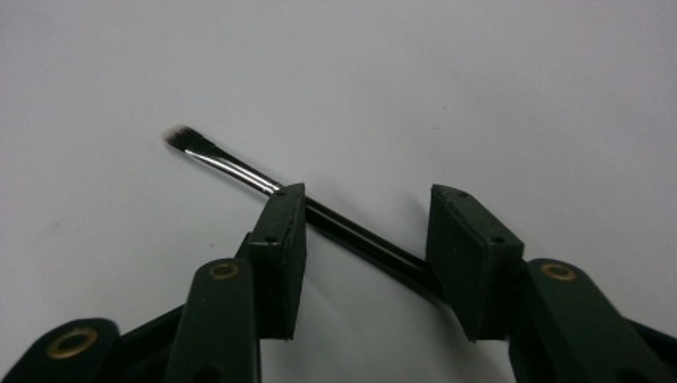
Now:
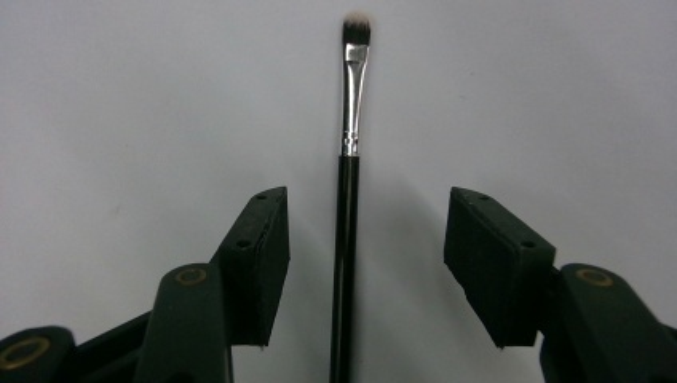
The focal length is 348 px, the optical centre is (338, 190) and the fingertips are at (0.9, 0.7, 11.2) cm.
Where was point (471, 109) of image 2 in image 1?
[444, 138]
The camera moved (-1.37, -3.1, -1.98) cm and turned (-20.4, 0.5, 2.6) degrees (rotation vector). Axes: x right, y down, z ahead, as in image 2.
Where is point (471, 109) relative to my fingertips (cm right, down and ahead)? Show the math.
In image 1: (444, 138)
Lens distortion: small
Corrected for the turn = (444, 138) rotated by (20.4, -0.5, -2.6) degrees = (449, -7)
Shift in y = -7 − 109 = -116 px
Pixels from centre = -7 − 190 = -197 px
Depth = (focal length × move down − pixels from centre × move ahead) / shift = (348 × (-3.1) − (-197) × (-1.98)) / (-116) = (-1078.8 − 390.06) / (-116) = -1468.86 / (-116) = 12.7 cm
Right of the camera = (x − centre x) × depth / focal length = (471 − 338) × 12.7 / 348 = 4.9 cm
Down from the camera = (y − centre y) × depth / focal length = (109 − 190) × 12.7 / 348 = -3.0 cm
From the fingertips = (right, down, depth) − fingertips = (4.9, -3.0, 12.7) − (0.9, 0.7, 11.2) = (4.0, -3.7, 1.5) cm
Between the fingers? no
